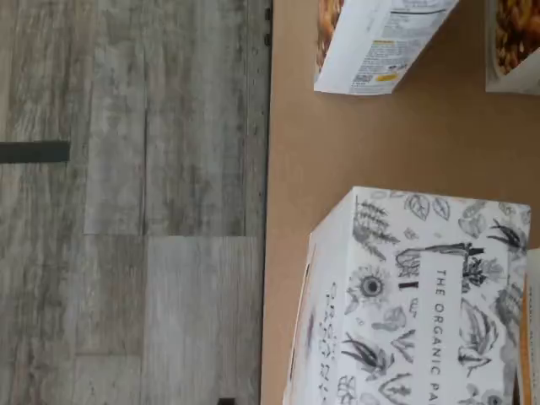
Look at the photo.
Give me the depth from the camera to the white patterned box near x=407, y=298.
Roughly 0.173 m
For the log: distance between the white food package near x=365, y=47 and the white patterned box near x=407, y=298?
Roughly 0.176 m
